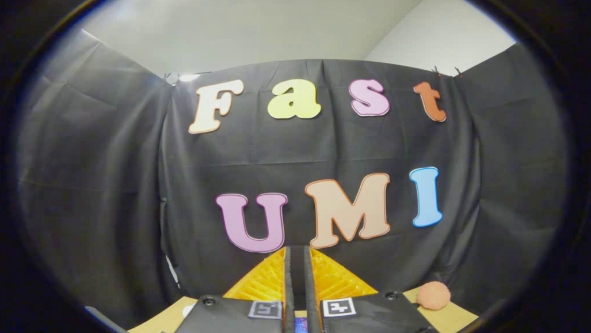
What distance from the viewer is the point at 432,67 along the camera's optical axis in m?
0.82

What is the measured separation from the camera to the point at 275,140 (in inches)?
31.08

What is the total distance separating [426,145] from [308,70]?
0.72 metres

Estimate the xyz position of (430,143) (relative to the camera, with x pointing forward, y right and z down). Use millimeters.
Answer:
(748, 659, -141)

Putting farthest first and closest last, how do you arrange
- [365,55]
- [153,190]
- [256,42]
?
[365,55] → [256,42] → [153,190]

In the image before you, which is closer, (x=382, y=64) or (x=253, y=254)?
(x=253, y=254)

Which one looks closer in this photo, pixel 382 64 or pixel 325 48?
pixel 382 64

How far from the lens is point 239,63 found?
1506mm

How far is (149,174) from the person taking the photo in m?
0.70

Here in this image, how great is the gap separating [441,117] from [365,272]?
97.3cm

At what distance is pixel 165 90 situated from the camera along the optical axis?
2.728ft

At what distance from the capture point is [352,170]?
2.449 ft

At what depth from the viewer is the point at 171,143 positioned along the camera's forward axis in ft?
2.63

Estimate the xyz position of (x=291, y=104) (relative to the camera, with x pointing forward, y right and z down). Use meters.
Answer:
(0.824, -0.019, -0.326)

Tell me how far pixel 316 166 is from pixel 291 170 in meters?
0.10

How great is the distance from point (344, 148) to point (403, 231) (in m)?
0.49

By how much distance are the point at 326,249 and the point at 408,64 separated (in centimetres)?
150.6

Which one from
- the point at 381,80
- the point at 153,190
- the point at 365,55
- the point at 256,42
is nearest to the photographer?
the point at 153,190

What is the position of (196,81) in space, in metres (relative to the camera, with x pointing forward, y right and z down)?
(0.890, -0.575, -0.576)

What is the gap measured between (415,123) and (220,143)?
0.93 m

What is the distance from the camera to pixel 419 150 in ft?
2.44

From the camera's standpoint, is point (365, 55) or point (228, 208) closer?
point (228, 208)

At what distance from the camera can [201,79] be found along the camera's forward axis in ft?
2.92
